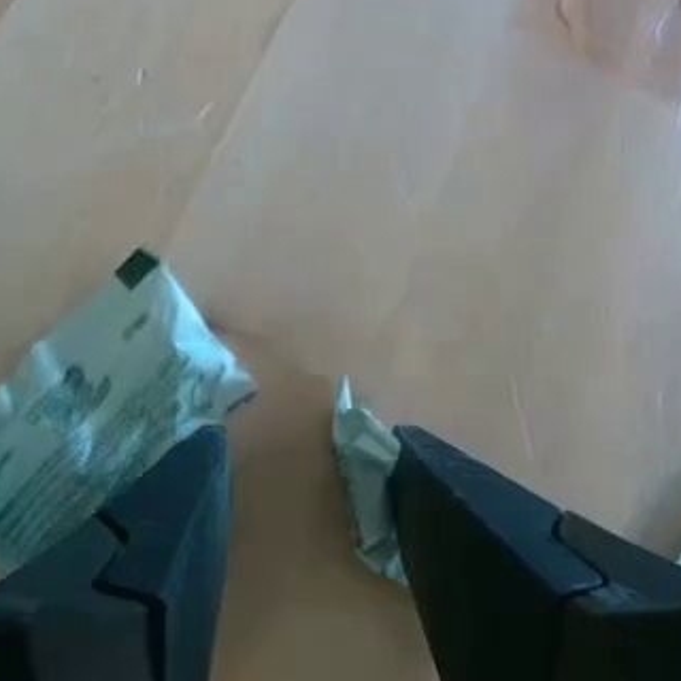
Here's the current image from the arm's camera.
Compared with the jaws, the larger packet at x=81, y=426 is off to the left.
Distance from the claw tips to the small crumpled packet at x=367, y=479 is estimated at 0.007 meters.
